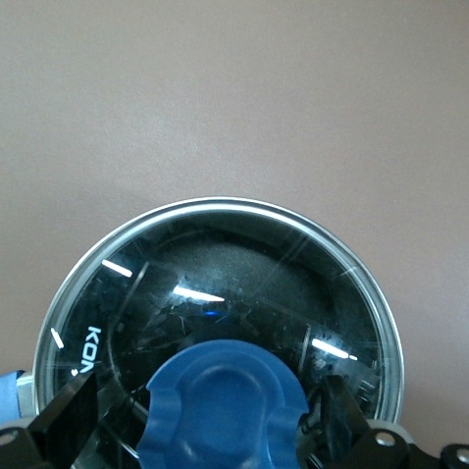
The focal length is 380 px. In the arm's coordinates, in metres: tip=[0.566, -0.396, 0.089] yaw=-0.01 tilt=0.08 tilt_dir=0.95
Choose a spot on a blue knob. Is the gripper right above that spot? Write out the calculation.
Blue knob: at (222, 400)
Going straight down, the gripper lands at: (210, 381)
Gap right in the image ≈ 0.005 m
Gap up in the image ≈ 0.004 m
Image right, in the arm's axes = (cos(yaw), sin(yaw)) = (cos(-0.01), sin(-0.01)) = (1.000, -0.010)
Image up, in the arm's axes = (-sin(yaw), cos(yaw)) = (0.010, 1.000)
Move = gap right × image right + gap up × image up = 0.005 × (1.000, -0.010) + 0.004 × (0.010, 1.000) = (0.005, 0.004) m
Goal = tip + move = (0.566, -0.396) + (0.005, 0.004) = (0.571, -0.392) m
Distance to move = √(0.005² + 0.004²) = 0.006 m
Lined up (within 0.02 m)? 0.006 < 0.02, so yes
